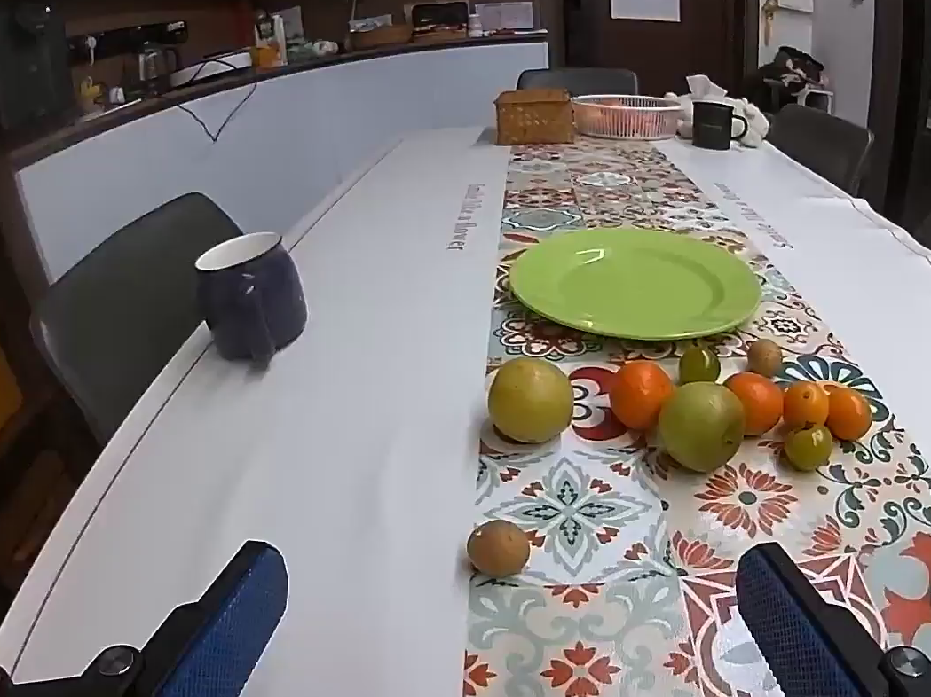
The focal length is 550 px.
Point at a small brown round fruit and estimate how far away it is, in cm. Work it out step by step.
Pixel: (500, 547)
Endpoints: (466, 548), (529, 548)
Apparent size = 529 - 466 = 63 px
Actual size: about 2.9 cm
Distance = focal length * actual size / apparent size = 550 * 2.9 / 63 = 25.3 cm
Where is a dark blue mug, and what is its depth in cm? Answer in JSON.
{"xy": [248, 283], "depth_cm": 37.7}
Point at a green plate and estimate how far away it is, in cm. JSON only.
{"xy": [613, 283], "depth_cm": 47.3}
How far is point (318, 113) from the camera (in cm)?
177.4
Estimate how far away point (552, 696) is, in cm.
19.7
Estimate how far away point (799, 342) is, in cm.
39.4
